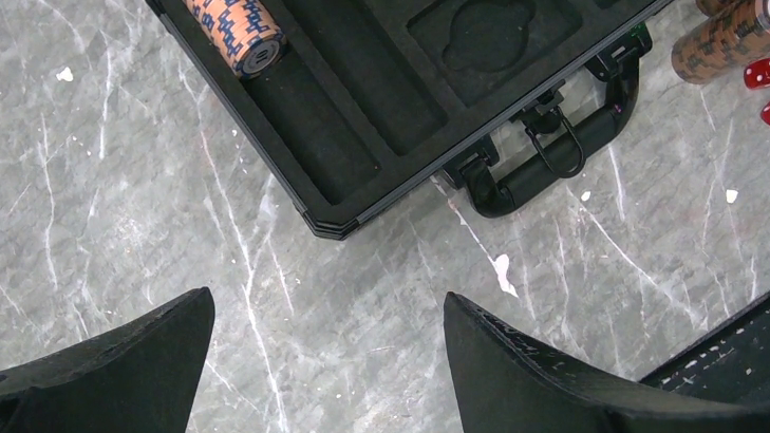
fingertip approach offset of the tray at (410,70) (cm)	18.9
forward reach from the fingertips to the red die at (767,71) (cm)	22.0
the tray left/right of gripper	right
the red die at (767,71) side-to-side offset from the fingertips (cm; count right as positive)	30.2
